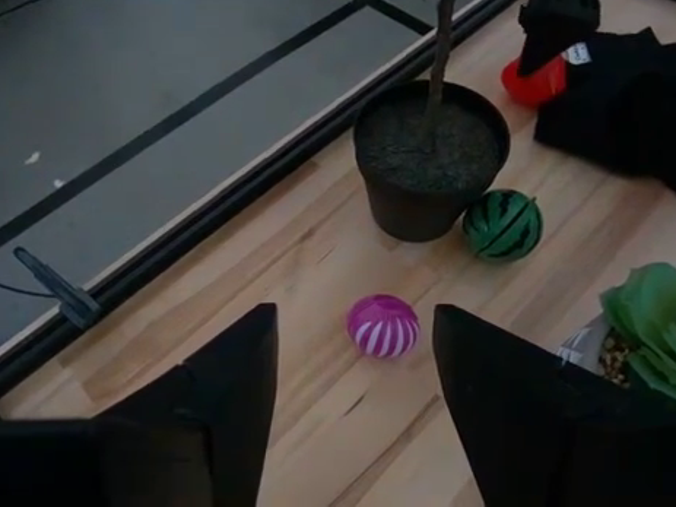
If the photo is cropped starting at the lower edge, would the green striped ball at <502, 222> be removed before the purple striped ball at <381, 316>? Return JSON.
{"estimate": "no"}
Which side of the frame, left or right, is free of the green striped ball at <502, 222>? Return JSON.
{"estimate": "left"}
If paint floods the photo upward from the bottom, does the purple striped ball at <381, 316> stay clear of it longer than the green striped ball at <502, 222>? Return JSON.
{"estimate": "no"}
For the green striped ball at <502, 222> to have a larger x coordinate than the purple striped ball at <381, 316>, which way must the x-axis increase across the image: right or left? Return JSON.
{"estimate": "right"}
